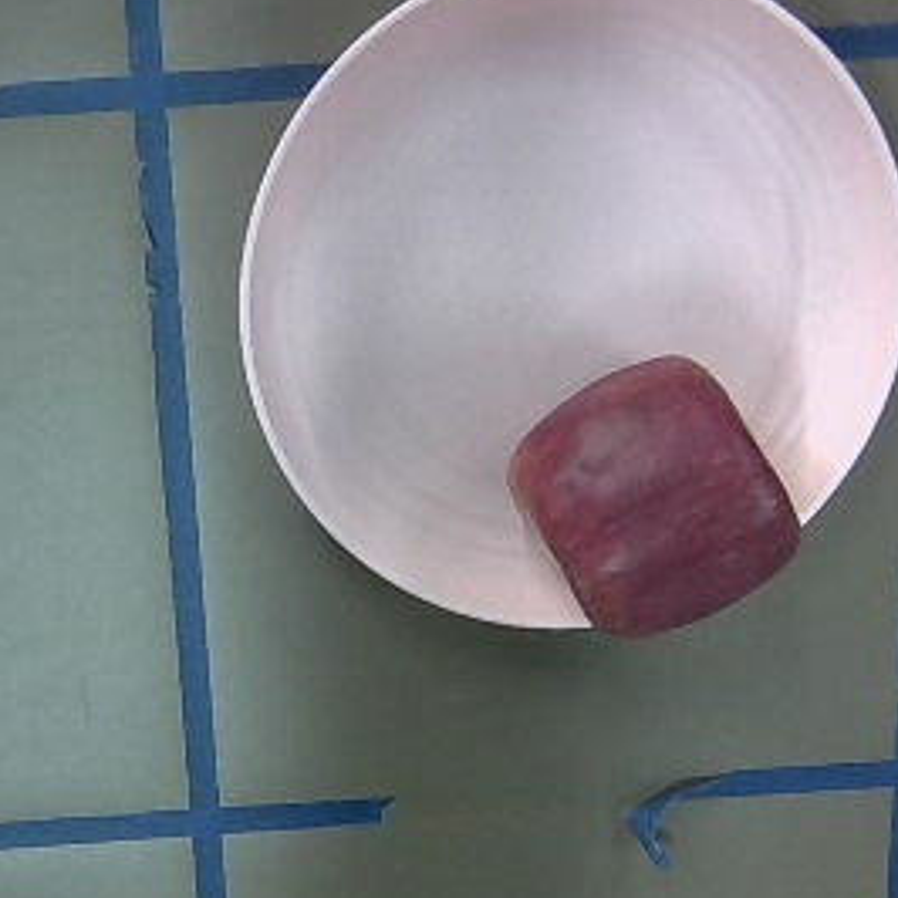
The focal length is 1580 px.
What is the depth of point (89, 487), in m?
0.50
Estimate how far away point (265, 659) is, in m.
0.52
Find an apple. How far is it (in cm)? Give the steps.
Position in the image: (653, 491)
Edges: (579, 394), (718, 614)
Apparent size = √((718 - 579)² + (614 - 394)²) = 260 px
Physical size ≈ 7.3 cm
Distance = focal length · physical size / apparent size = 1580 · 7.3 / 260 = 44.4 cm
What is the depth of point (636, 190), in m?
0.47
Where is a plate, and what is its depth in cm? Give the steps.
Position in the image: (531, 197)
Edges: (262, 423), (880, 128)
Apparent size = √((880 - 262)² + (423 - 128)²) = 685 px
Physical size ≈ 19.5 cm
Distance = focal length · physical size / apparent size = 1580 · 19.5 / 685 = 45.0 cm
